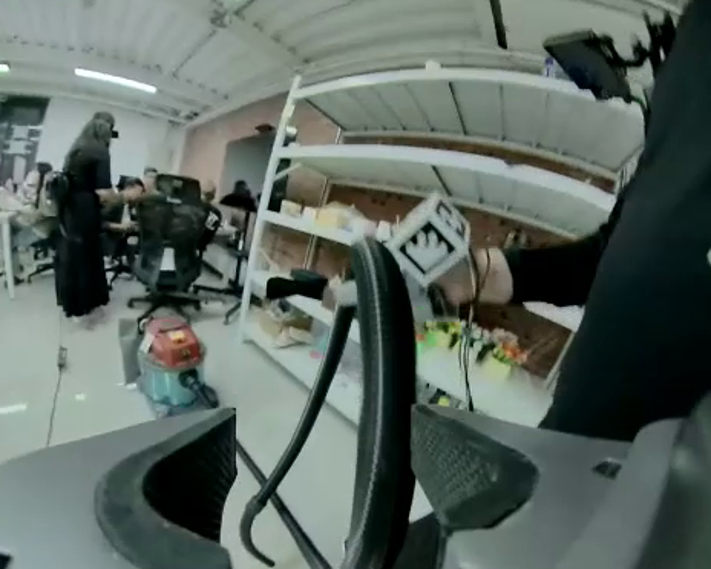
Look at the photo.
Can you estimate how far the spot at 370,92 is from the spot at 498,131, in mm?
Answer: ~763 millimeters.
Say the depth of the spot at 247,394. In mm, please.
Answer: ~1188 millimeters.
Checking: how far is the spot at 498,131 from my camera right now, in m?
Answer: ~1.119 meters.
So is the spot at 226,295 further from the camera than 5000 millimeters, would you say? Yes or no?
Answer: No.
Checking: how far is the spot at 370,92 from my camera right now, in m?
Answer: ~1.124 meters.
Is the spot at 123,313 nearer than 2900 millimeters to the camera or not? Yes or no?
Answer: Yes.
